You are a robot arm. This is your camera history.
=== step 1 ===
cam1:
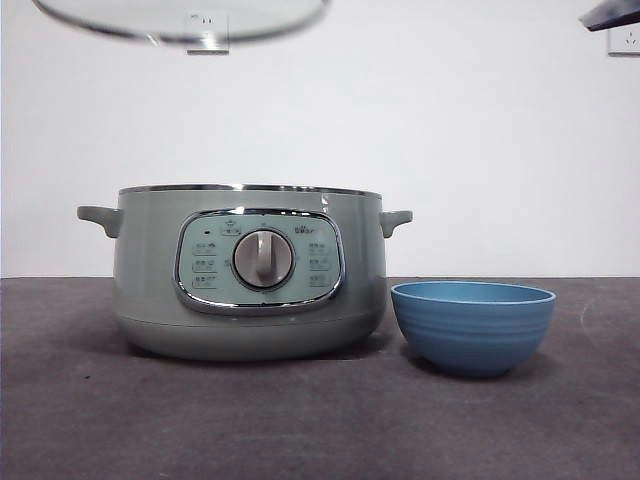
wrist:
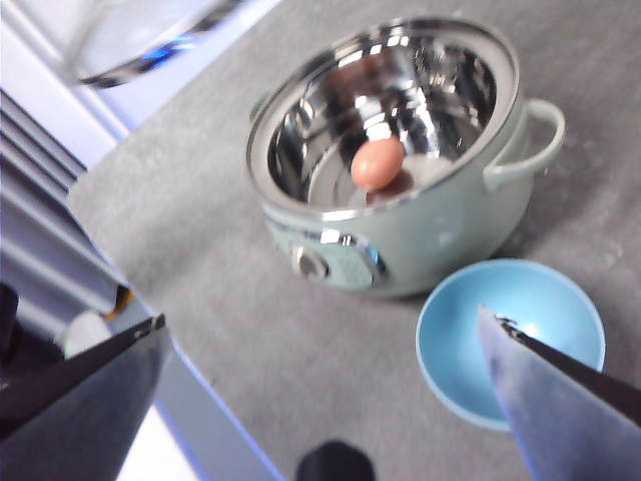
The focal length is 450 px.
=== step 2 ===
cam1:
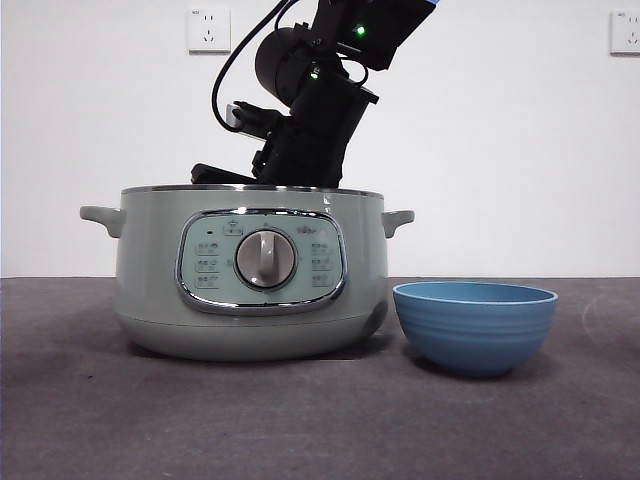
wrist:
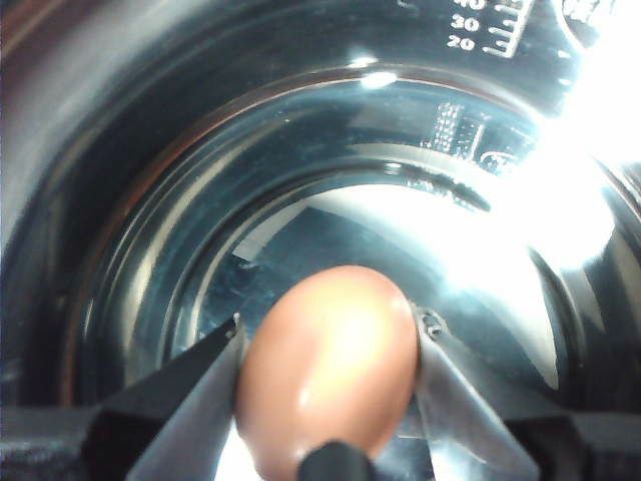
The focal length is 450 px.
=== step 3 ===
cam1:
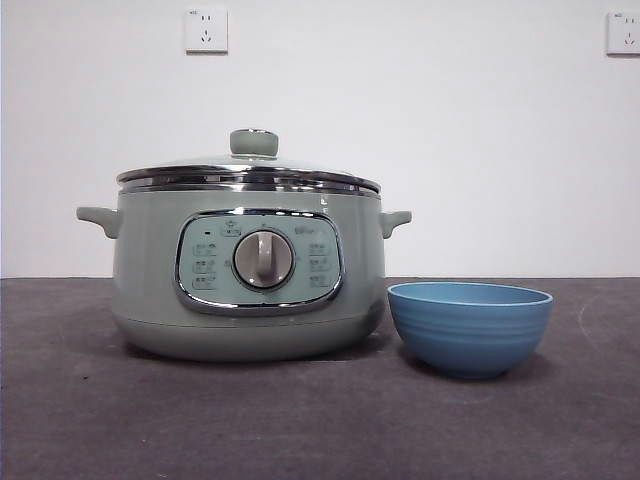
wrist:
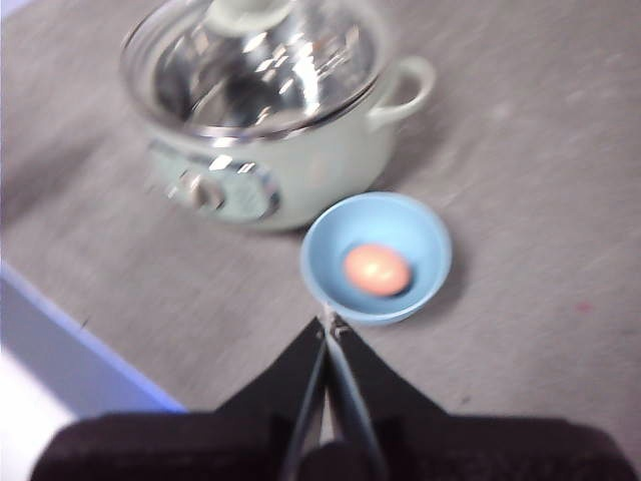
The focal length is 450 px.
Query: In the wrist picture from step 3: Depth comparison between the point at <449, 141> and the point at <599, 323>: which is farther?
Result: The farther one is the point at <449, 141>.
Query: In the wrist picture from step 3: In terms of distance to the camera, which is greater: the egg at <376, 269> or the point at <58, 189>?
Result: It's the point at <58, 189>.
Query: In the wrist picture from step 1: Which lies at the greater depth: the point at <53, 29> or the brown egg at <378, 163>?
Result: The point at <53, 29>, by depth.
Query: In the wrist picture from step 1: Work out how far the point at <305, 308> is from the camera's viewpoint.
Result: Close to 45.6 centimeters.
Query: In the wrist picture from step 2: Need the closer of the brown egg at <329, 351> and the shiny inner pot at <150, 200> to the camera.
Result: The brown egg is nearer.
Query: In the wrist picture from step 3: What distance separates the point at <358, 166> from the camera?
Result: Roughly 40.7 centimeters.
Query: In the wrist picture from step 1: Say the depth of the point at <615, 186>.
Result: It's 40.2 centimeters away.
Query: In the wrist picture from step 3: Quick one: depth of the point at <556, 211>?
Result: 44.3 centimeters.
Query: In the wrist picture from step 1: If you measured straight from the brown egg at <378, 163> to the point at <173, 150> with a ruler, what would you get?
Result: Approximately 44.6 centimeters.
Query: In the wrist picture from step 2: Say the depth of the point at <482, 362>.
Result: It's 10.2 centimeters away.
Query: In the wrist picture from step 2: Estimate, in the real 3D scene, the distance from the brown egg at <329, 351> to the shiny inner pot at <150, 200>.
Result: Roughly 8.0 centimeters in a straight line.
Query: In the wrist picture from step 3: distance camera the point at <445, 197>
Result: Maybe 46.5 centimeters.
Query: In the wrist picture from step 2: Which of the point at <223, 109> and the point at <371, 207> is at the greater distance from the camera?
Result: The point at <371, 207>.
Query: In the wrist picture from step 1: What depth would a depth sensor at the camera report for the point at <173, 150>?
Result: Roughly 74.1 centimeters.
